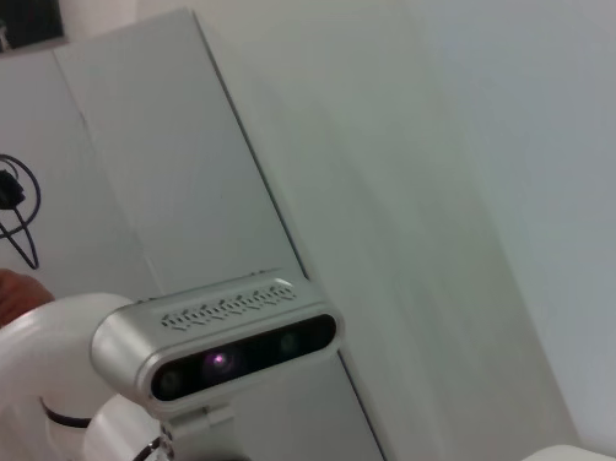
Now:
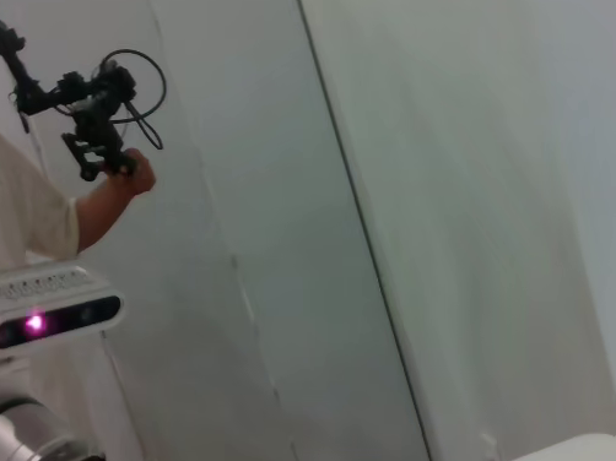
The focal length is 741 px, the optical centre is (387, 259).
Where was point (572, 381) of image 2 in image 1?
[532, 406]
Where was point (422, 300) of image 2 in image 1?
[380, 354]
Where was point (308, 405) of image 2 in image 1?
out of view
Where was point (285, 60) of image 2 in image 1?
[214, 141]
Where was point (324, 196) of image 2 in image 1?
[269, 267]
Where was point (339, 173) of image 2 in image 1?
[281, 242]
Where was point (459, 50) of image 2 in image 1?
[377, 108]
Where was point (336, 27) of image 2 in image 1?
[259, 104]
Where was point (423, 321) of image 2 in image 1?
[384, 375]
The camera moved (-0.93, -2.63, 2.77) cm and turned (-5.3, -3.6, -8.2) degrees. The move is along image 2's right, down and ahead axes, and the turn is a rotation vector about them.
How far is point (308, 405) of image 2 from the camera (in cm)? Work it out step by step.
In image 1: out of view, so can't triangulate
Depth ≈ 178.4 cm
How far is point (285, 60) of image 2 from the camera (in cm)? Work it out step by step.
In image 1: (214, 141)
Lens distortion: small
With the camera's turn undone = (214, 141) rotated by (5.3, 3.6, 8.2) degrees = (283, 51)
Shift in y = 51 - 60 = -9 px, too small to triangulate
Depth ≈ 155.2 cm
